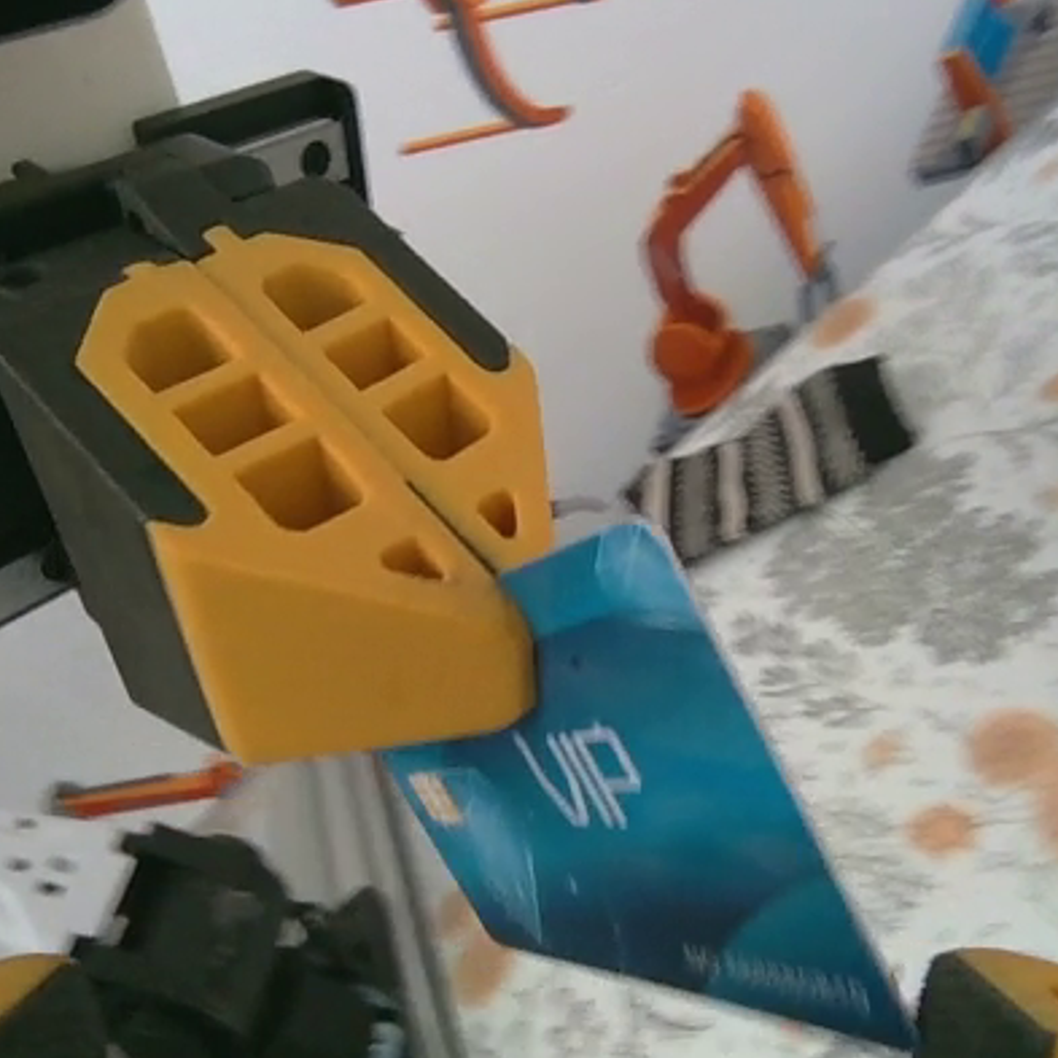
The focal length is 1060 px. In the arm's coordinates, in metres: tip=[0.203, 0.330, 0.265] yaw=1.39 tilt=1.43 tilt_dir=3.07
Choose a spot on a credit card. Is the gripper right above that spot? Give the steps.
Credit card: pixel (666, 838)
Spot straight below the gripper: below the picture
Gap right in the picture ~ 0.013 m
Gap up in the picture ~ 0.021 m
Picture right, in the arm's axes = (cos(yaw), sin(yaw)) = (cos(1.39), sin(1.39)) = (0.180, 0.984)
Picture up, in the arm's axes = (-sin(yaw), cos(yaw)) = (-0.984, 0.180)
Move = gap right * picture right + gap up * picture up = 0.013 * (0.180, 0.984) + 0.021 * (-0.984, 0.180) = (-0.018, 0.017) m
Goal = tip + move = (0.203, 0.330) + (-0.018, 0.017) = (0.185, 0.347) m
Distance to move = sqrt((-0.018)**2 + 0.017**2) = 0.025 m
Lined up (within 0.02 m)? 0.025 >= 0.02, so no
